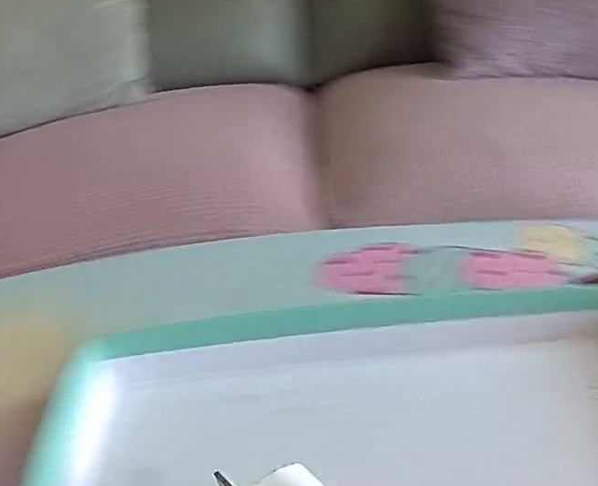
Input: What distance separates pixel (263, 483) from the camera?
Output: Pixel (263, 483) has a depth from the camera of 108 millimeters.
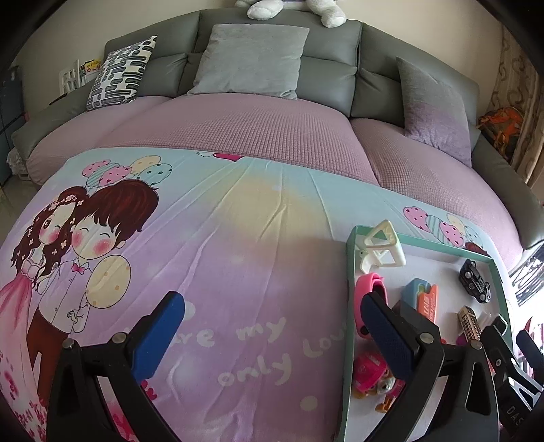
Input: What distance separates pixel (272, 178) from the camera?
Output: Pixel (272, 178) has a depth from the camera of 296 millimeters.
